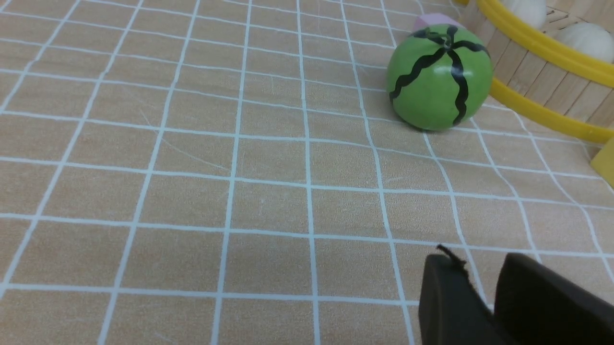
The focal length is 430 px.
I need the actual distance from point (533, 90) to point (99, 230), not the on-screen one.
346 millimeters.

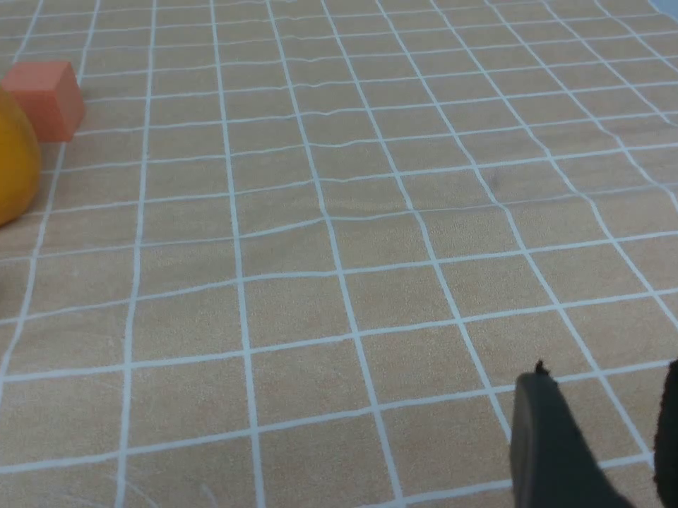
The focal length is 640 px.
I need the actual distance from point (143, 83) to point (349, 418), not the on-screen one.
321 millimeters.

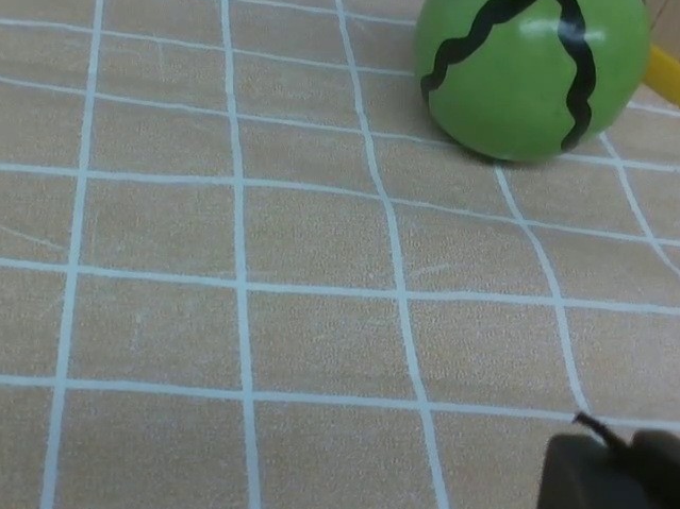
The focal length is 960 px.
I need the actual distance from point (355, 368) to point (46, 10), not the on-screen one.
182 millimeters.

